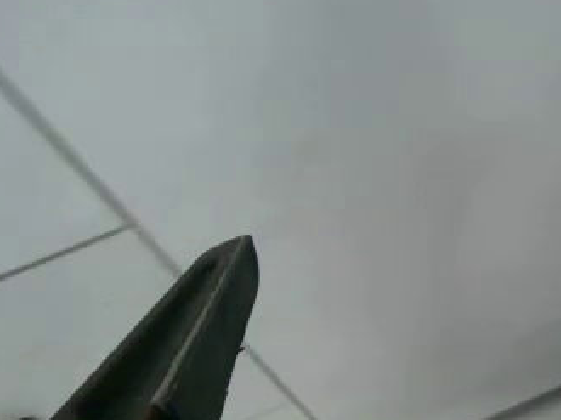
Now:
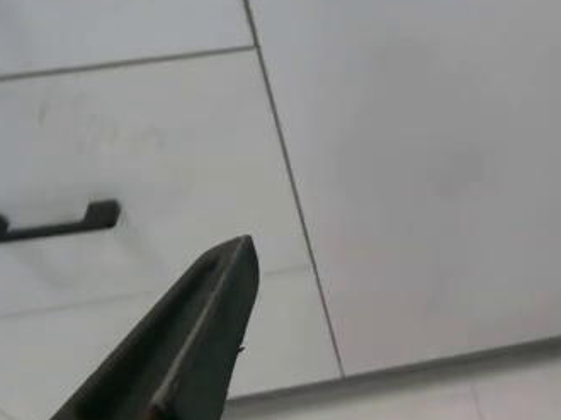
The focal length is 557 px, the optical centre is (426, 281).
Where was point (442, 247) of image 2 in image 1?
[436, 346]
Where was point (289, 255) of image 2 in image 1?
[260, 407]
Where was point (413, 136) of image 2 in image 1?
[366, 265]
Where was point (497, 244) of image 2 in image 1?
[498, 324]
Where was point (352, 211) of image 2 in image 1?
[318, 350]
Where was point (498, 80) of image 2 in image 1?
[455, 180]
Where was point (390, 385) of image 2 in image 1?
out of view
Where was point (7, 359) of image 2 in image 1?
out of view
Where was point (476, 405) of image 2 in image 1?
out of view
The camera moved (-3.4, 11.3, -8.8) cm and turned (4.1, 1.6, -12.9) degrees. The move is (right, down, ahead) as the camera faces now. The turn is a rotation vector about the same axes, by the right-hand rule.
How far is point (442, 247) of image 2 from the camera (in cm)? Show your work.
Match in image 1: (436, 346)
Lens distortion: small
With the camera's turn undone = (436, 346) rotated by (-4.1, -1.6, 12.9) degrees = (401, 385)
Shift in y = 385 - 247 = 138 px
Pixels from centre = 385 - 281 = 104 px
Depth = (focal length × move down - pixels from centre × move ahead) / shift = (557 × 11.3 - 104 × (-8.8)) / 138 = (6294.1 - (-915.2)) / 138 = 7209.3 / 138 = 52.2 cm
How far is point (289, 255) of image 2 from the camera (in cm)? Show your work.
Match in image 1: (260, 407)
Lens distortion: small
With the camera's turn undone = (260, 407) rotated by (-4.1, -1.6, 12.9) degrees = (211, 407)
Shift in y = 407 - 255 = 152 px
Pixels from centre = 407 - 281 = 126 px
Depth = (focal length × move down - pixels from centre × move ahead) / shift = (557 × 11.3 - 126 × (-8.8)) / 152 = (6294.1 - (-1108.8)) / 152 = 7402.9 / 152 = 48.7 cm
